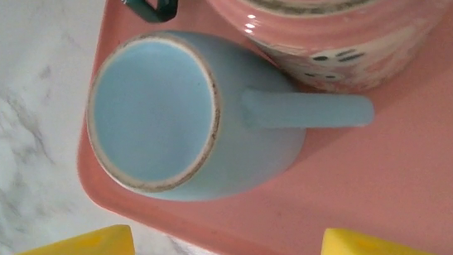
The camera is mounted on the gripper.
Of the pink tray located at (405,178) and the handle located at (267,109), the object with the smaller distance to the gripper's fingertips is the handle.
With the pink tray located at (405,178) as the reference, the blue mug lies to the left in the picture.
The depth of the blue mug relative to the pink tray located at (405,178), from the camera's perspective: closer.
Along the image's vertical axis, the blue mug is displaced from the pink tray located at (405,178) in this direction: up.
